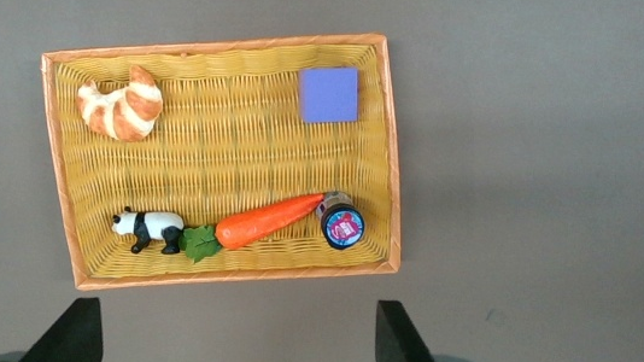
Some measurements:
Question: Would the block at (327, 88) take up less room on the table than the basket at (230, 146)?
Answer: Yes

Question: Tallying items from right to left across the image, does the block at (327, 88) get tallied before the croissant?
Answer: Yes

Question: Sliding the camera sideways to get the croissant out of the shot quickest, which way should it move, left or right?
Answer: Right

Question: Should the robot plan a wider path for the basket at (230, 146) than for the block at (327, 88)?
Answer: Yes

